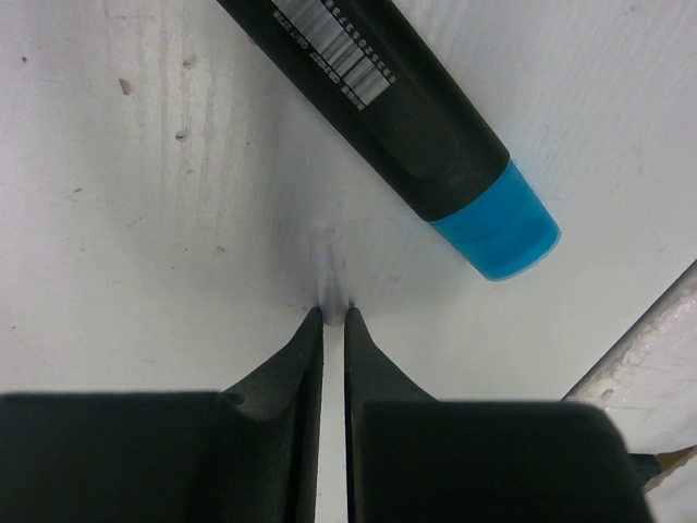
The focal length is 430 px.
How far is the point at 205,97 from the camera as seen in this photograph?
0.326 ft

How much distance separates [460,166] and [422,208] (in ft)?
0.048

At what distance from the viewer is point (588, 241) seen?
0.458 feet

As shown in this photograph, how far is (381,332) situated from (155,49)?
0.087 meters

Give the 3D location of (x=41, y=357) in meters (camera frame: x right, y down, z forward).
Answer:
(-0.113, 0.033, 0.151)

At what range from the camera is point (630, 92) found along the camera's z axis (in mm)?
108

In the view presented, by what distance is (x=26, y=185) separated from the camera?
0.358ft

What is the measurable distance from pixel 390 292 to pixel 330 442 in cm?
10.3

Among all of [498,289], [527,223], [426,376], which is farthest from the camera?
[498,289]

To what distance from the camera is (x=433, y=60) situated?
0.091 metres

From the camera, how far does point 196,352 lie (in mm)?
157

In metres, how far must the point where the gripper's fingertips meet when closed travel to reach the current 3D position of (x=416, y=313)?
0.032

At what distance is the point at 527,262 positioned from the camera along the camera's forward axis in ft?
0.395

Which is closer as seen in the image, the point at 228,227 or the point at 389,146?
the point at 389,146

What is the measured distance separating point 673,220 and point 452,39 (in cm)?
9.9

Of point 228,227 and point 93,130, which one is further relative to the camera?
point 228,227

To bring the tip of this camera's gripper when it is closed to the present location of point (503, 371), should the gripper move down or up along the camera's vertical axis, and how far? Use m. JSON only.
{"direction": "down", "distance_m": 0.021}

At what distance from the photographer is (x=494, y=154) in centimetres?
10.1

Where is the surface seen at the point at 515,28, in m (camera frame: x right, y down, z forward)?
(0.037, -0.054, 0.096)

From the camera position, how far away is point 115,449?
0.036 metres

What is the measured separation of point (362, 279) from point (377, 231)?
0.064 feet

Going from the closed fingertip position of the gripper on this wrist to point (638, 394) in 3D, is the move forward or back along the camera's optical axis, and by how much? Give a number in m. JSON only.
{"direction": "forward", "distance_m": 0.047}

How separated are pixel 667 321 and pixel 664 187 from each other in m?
0.067

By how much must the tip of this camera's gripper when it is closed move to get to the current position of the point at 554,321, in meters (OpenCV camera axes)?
(0.086, -0.002, 0.016)

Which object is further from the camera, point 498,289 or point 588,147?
point 498,289

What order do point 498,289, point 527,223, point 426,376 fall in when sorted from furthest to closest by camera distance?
point 498,289 > point 527,223 > point 426,376

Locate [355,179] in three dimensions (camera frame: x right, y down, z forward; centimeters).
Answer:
(0.0, -2.4, 11.7)
